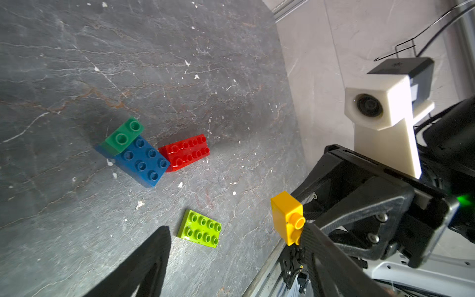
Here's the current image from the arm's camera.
Q: The distance from the gripper fingertips to the lime green brick at (200, 229) is what?
A: 5.9in.
